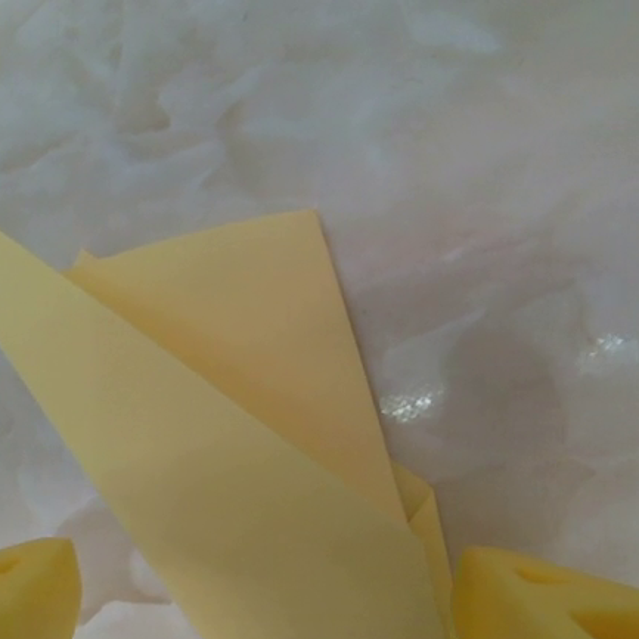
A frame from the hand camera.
I need to know whether the yellow paper at [244, 443] is less than 0.5 in from the hand's fingertips.
No.
